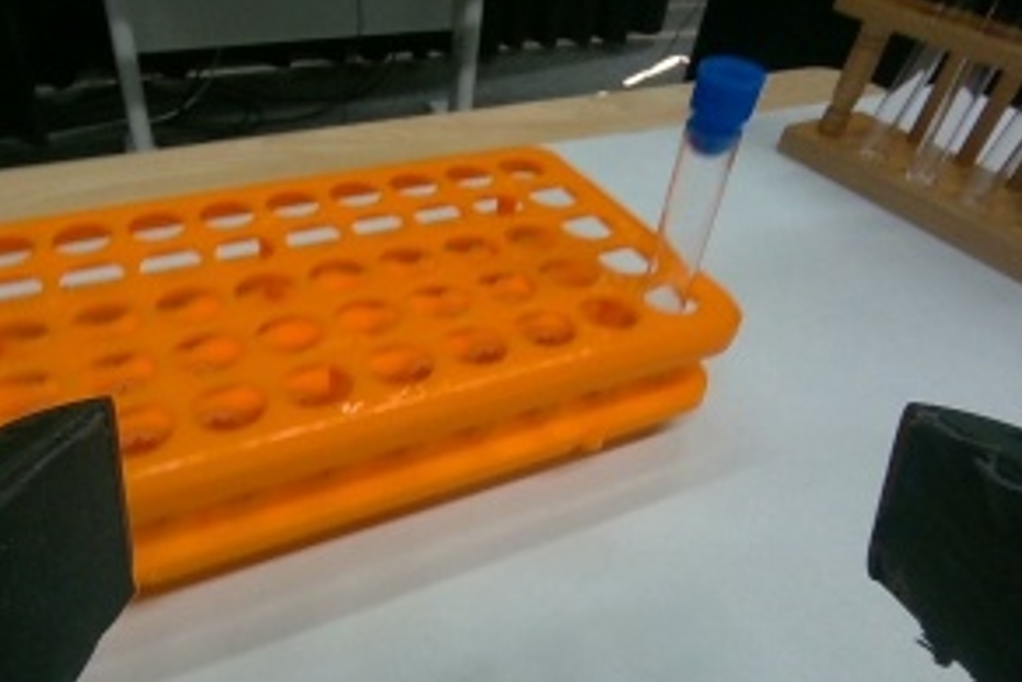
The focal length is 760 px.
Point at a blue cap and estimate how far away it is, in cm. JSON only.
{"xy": [729, 75], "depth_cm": 18.5}
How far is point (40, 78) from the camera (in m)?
1.904
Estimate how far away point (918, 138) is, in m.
0.418
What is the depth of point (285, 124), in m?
1.871
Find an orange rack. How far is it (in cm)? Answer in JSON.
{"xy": [362, 337], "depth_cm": 20.7}
